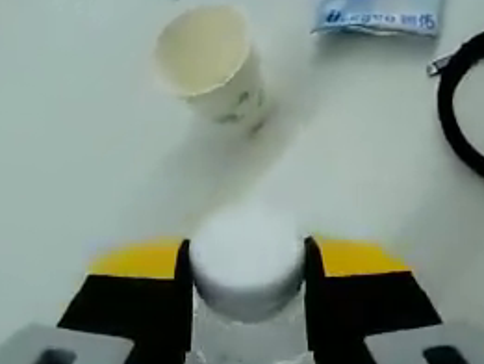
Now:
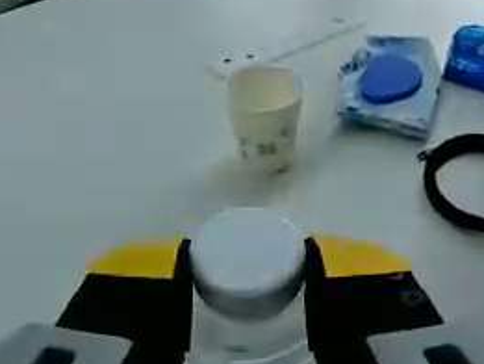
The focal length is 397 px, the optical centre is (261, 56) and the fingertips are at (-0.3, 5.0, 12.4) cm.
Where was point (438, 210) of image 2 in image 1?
[459, 154]
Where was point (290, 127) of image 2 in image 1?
[251, 84]
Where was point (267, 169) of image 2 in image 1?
[241, 131]
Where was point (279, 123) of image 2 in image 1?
[234, 91]
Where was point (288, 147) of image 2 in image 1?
[256, 105]
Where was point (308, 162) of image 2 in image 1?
[291, 103]
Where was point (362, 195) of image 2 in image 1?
[366, 142]
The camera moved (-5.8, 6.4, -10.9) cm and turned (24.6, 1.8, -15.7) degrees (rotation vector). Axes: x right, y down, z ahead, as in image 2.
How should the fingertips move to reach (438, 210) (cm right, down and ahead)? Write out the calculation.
In image 1: (459, 154)
Lens distortion: significant, but it mostly cancels in the depth
Corrected for the turn = (459, 154) rotated by (-24.6, -1.8, 15.7) degrees = (426, 435)
Parallax in y = 435 - 210 = 225 px
Pixels from centre = 435 - 56 = 379 px
Depth = (focal length * move down - pixels from centre * move ahead) / parallax = (397 * 6.4 - 379 * (-10.9)) / 225 = (2540.8 - (-4131.1)) / 225 = 6671.9 / 225 = 29.7 cm
Right of the camera ~ 15.3 cm
Down from the camera ~ 13.1 cm
Offset = (right, down, depth) - fingertips = (15.3, 13.1, 29.7) - (-0.3, 5.0, 12.4) = (15.6, 8.1, 17.3) cm
Would closing now pinch that exact spot? no
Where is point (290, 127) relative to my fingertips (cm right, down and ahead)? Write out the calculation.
In image 1: (251, 84)
Lens distortion: small
Corrected for the turn = (251, 84) rotated by (-24.6, -1.8, 15.7) degrees = (202, 264)
Parallax in y = 264 - 127 = 137 px
Pixels from centre = 264 - 56 = 208 px
Depth = (focal length * move down - pixels from centre * move ahead) / parallax = (397 * 6.4 - 208 * (-10.9)) / 137 = (2540.8 - (-2267.2)) / 137 = 4808 / 137 = 35.1 cm
Right of the camera = (x - centre x) * depth / focal length = (290 - 261) * 35.1 / 397 = 2.6 cm
Down from the camera = (y - centre y) * depth / focal length = (127 - 56) * 35.1 / 397 = 6.3 cm
Offset = (right, down, depth) - fingertips = (2.6, 6.3, 35.1) - (-0.3, 5.0, 12.4) = (2.9, 1.3, 22.7) cm
Would closing now pinch that exact spot? no
